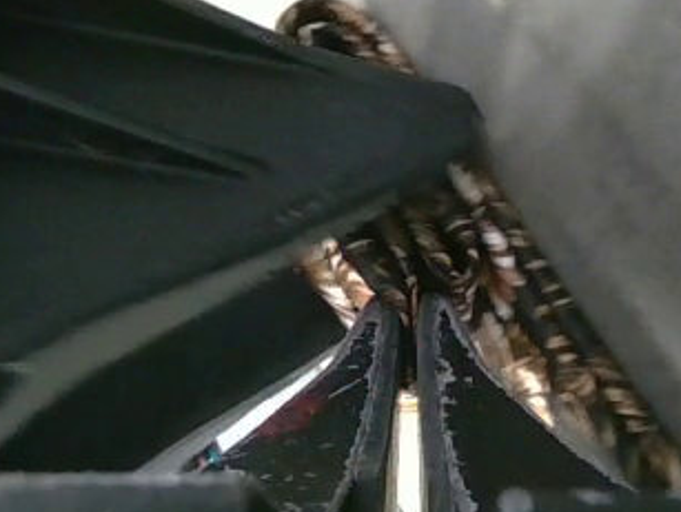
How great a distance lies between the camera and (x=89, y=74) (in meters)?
0.123

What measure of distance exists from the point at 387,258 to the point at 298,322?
3.0cm

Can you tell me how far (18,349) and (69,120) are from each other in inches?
1.22

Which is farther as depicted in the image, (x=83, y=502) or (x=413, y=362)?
(x=413, y=362)

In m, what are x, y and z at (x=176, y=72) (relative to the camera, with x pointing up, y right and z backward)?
(0.026, -0.023, -0.126)

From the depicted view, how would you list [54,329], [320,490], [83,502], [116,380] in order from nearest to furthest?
[83,502] < [320,490] < [54,329] < [116,380]

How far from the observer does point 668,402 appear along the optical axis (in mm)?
121

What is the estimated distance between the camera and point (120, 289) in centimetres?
11.0

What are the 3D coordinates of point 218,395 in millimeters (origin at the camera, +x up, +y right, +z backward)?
(-25, -22, -163)

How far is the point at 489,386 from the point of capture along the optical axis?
10.1cm

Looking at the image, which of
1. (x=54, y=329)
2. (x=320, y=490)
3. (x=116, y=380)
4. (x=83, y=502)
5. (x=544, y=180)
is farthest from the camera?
(x=116, y=380)

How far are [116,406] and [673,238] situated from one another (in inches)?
4.02

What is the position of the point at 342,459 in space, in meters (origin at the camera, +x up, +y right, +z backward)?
(-0.019, 0.000, -0.082)

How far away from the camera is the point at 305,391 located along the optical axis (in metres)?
0.102

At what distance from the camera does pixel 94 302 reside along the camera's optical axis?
108 mm

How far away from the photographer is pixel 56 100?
0.115m

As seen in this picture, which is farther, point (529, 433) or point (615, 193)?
point (615, 193)

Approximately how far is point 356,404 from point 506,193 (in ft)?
0.184

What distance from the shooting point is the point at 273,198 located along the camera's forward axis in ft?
0.389

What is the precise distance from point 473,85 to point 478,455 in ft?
0.228

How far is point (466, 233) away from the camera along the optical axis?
141 mm

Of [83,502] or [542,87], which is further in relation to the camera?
[542,87]
